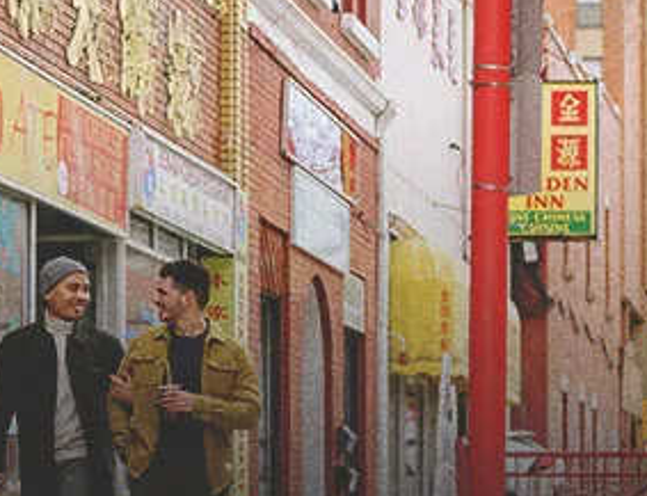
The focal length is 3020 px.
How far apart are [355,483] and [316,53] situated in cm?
529

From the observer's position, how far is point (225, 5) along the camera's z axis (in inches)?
952

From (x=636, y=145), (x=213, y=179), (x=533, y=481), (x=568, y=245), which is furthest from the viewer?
(x=636, y=145)

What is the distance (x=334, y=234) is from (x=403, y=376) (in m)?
5.36

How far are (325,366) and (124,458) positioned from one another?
17.1 metres

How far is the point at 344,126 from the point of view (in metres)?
31.2

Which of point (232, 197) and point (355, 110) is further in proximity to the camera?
point (355, 110)

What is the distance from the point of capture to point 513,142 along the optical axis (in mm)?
11777

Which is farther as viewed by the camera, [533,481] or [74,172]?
[533,481]

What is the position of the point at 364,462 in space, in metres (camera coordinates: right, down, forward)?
(0.45, 2.33, 32.96)

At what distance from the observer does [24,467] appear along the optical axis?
12.9m

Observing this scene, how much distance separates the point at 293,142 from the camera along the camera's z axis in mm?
27562

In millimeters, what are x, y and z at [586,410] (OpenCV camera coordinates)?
(5309, 3275, 61363)

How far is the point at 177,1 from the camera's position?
22.4 metres

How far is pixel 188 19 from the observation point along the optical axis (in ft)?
74.9

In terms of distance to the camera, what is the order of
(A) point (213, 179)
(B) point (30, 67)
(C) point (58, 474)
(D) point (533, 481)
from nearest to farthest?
1. (C) point (58, 474)
2. (B) point (30, 67)
3. (A) point (213, 179)
4. (D) point (533, 481)

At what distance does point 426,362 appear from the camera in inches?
1364

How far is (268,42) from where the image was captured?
26217 mm

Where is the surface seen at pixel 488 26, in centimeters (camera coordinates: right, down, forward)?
(64, -86, 1172)

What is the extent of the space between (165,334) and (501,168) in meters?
1.94

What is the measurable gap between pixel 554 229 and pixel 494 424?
92.3 ft

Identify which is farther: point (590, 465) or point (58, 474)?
point (590, 465)

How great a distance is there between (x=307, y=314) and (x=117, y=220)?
966cm
